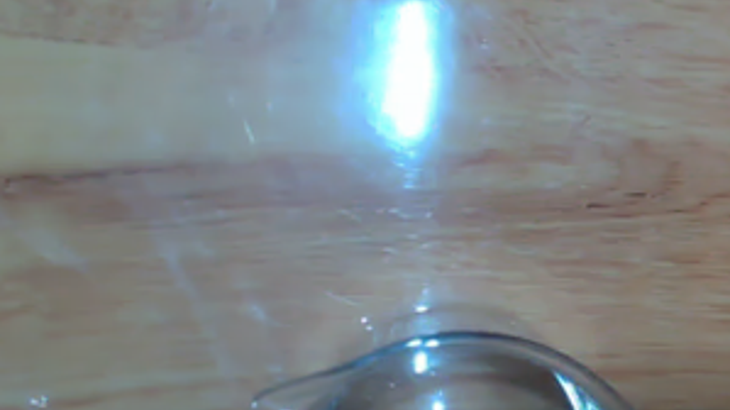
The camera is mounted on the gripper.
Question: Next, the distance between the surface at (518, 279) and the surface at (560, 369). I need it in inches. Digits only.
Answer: 1.1

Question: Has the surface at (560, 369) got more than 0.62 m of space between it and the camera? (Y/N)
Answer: N.

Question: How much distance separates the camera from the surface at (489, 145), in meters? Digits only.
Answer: 0.321

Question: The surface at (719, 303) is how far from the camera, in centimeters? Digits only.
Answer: 31.4

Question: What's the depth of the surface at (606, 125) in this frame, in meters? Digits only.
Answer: 0.318

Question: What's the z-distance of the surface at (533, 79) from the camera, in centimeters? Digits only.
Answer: 32.0

